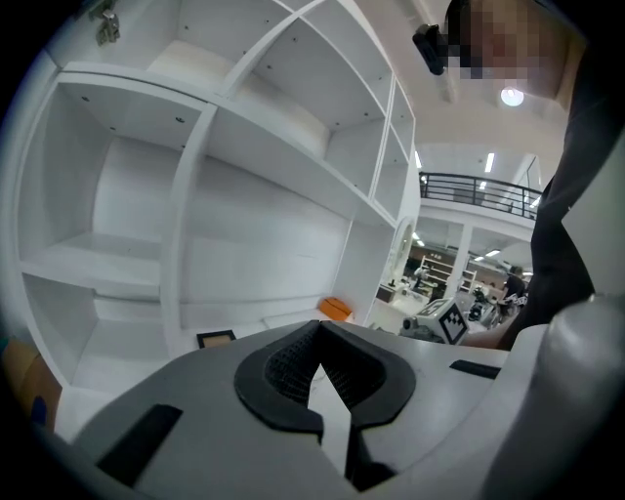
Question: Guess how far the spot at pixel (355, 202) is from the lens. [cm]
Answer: About 43.2 centimeters.

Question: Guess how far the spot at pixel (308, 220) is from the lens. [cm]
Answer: About 58.5 centimeters.

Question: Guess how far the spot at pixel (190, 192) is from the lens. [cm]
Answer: About 29.9 centimeters.

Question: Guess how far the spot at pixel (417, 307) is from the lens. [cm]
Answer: About 116.7 centimeters.

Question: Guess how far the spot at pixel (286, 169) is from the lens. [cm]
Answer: About 31.8 centimeters.

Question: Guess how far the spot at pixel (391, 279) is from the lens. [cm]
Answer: About 134.2 centimeters.

